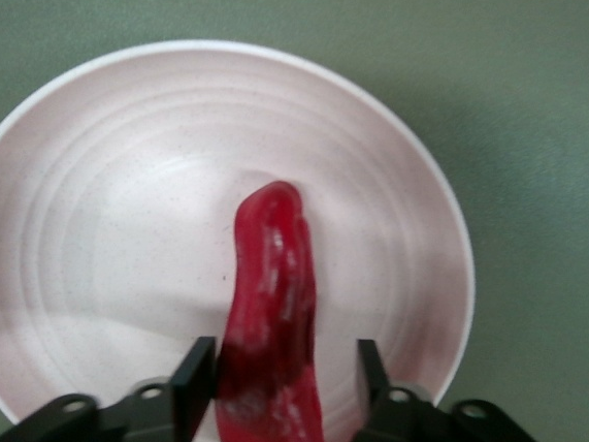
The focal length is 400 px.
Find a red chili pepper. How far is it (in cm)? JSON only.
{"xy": [267, 403], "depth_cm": 14.4}
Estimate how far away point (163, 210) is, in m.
0.165
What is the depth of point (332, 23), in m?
0.151
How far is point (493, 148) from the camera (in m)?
0.167
